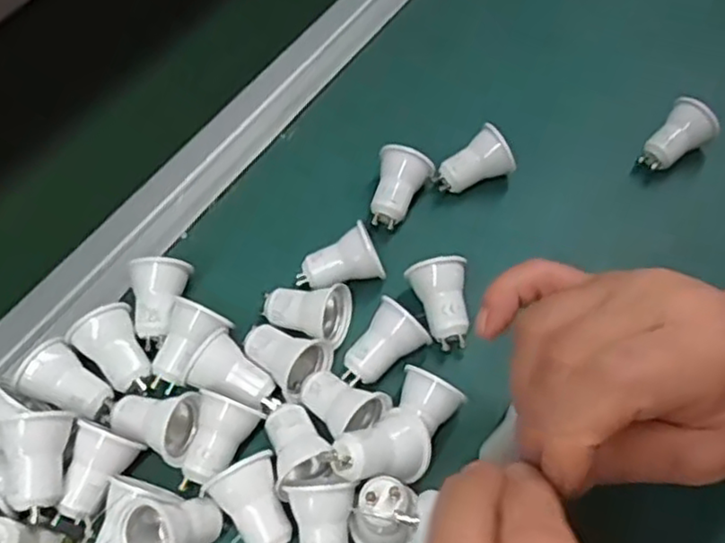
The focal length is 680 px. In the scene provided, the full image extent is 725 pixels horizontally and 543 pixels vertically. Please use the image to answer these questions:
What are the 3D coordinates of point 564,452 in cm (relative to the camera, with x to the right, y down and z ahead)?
(6.1, 5.5, 20.3)

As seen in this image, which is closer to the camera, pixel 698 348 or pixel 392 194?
pixel 698 348

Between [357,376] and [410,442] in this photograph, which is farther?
[357,376]

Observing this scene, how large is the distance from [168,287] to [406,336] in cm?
12.7

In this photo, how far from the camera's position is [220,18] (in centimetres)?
90.6

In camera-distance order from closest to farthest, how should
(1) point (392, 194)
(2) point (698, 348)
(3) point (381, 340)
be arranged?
(2) point (698, 348), (3) point (381, 340), (1) point (392, 194)

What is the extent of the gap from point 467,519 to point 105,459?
0.19m

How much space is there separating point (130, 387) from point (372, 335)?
123 mm

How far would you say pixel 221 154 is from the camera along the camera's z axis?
0.44m

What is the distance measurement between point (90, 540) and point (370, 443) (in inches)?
5.04

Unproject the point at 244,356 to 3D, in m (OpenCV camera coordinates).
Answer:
(-0.059, 0.043, 0.347)

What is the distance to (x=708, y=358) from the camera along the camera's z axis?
0.20 metres

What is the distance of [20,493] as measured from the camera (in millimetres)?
296

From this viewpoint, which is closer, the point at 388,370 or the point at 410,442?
the point at 410,442

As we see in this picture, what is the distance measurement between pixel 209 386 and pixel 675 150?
0.982ft

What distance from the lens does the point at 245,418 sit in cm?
32.0

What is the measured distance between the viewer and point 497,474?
0.710ft

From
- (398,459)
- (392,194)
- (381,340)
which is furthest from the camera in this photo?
(392,194)

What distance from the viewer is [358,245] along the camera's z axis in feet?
1.21

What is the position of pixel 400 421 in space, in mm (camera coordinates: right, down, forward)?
(18, 71, 320)

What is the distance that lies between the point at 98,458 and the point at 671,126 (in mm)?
365

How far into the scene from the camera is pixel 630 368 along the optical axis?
198mm

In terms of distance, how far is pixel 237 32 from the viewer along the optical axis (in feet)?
3.04
